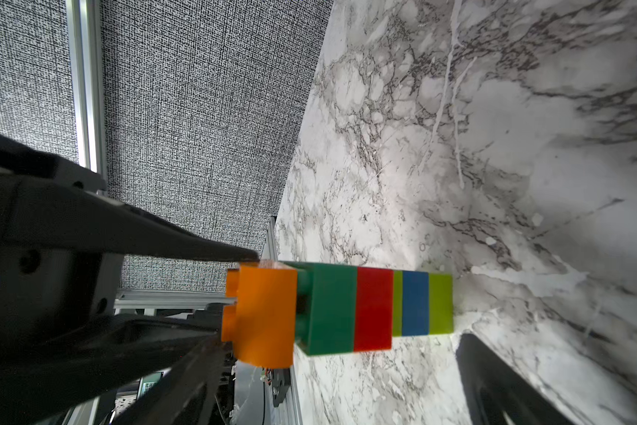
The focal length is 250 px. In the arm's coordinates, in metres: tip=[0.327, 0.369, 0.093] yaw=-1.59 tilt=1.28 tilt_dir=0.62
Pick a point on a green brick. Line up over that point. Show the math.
Green brick: at (440, 280)
Where the gripper would land: (477, 348)
Gap right in the picture ≈ -0.007 m
Gap up in the picture ≈ 0.033 m
Picture right, in the arm's axes = (cos(yaw), sin(yaw)) = (cos(-1.59), sin(-1.59)) = (-0.019, -1.000)
Picture up, in the arm's axes = (-sin(yaw), cos(yaw)) = (1.000, -0.019)
Move = gap right * picture right + gap up * picture up = -0.007 * (-0.019, -1.000) + 0.033 * (1.000, -0.019) = (0.033, 0.006) m
Target = tip + move = (0.327, 0.369) + (0.033, 0.006) = (0.360, 0.375) m
Distance to move = sqrt(0.033^2 + 0.006^2) = 0.034 m
Lined up already (within 0.02 m)? 0.034 >= 0.02, so no
